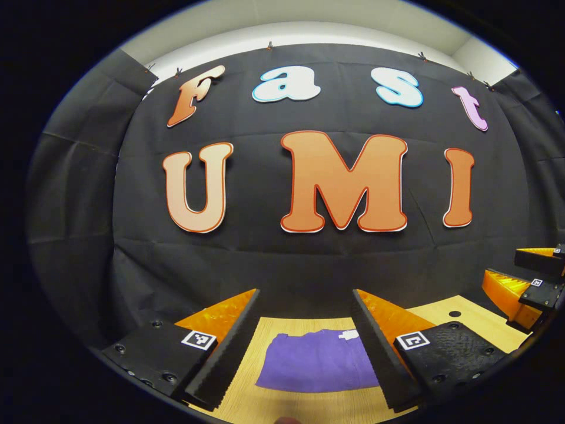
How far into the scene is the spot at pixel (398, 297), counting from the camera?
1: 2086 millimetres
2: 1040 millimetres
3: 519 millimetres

3

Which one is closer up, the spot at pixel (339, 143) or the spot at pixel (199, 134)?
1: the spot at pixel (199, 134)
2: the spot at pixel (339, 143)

2

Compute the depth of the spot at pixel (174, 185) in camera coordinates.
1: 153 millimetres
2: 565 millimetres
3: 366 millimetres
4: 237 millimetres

2

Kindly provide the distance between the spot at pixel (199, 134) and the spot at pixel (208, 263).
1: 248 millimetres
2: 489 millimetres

2

